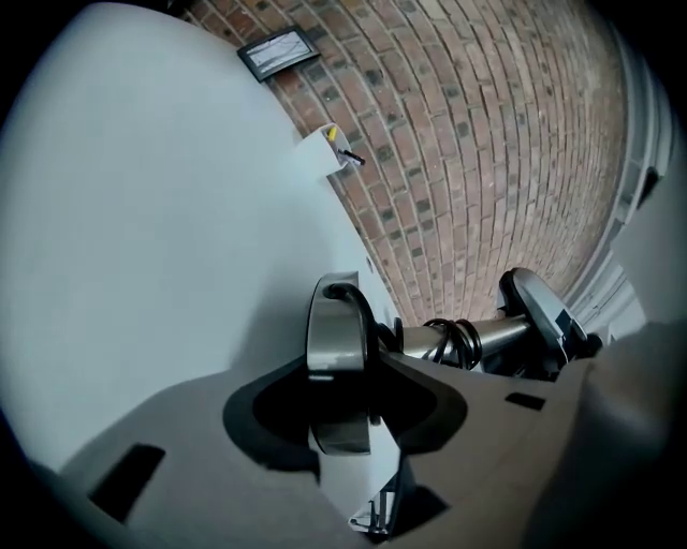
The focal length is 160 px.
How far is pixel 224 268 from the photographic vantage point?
0.317 feet

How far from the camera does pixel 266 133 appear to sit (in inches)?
7.43

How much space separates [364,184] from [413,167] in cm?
14.8

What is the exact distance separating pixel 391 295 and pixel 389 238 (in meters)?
0.336

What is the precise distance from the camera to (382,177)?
16.07 inches

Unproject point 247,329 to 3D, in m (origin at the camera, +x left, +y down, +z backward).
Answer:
(0.066, 0.038, -0.098)

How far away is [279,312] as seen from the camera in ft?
0.433

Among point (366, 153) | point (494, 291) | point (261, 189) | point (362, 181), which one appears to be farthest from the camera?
point (494, 291)

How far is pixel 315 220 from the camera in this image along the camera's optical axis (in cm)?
25.6

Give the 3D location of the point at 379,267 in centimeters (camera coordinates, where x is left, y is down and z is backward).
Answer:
(-14.7, -2.5, -65.1)

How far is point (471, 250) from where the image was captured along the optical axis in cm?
56.6

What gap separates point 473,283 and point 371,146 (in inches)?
31.54

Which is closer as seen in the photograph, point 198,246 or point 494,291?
point 198,246

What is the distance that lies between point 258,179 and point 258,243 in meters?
0.083

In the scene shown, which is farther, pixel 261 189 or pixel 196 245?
pixel 261 189

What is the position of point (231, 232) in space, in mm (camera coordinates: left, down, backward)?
(86, -32, -109)

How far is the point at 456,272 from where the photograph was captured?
66.1 cm

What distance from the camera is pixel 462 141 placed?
0.307 m

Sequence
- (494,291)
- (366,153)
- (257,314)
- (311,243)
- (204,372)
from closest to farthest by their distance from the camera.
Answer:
1. (204,372)
2. (257,314)
3. (311,243)
4. (366,153)
5. (494,291)

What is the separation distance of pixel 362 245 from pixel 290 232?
0.361 meters

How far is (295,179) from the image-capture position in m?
0.237

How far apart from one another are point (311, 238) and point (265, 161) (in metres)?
0.122

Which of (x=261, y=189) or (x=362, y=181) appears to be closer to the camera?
(x=261, y=189)
